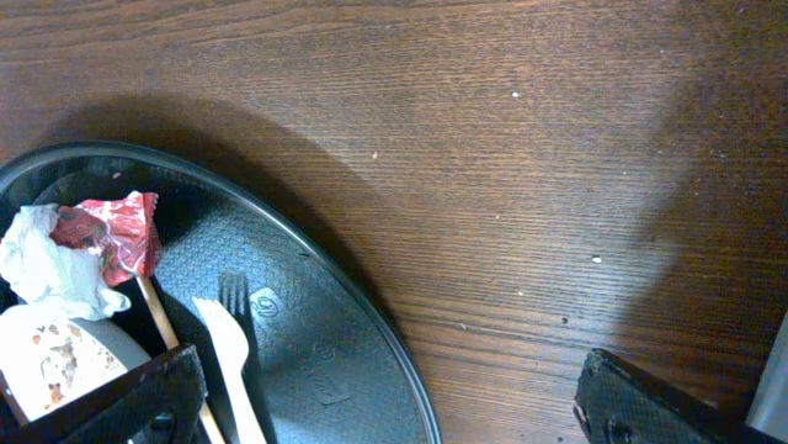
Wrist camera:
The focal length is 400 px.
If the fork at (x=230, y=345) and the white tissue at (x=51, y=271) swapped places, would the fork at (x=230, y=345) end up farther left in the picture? Yes
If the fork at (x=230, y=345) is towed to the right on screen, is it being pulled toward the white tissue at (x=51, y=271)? No
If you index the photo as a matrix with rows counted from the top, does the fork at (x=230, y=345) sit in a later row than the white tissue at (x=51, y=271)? Yes
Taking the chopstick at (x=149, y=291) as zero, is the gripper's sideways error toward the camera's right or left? Right
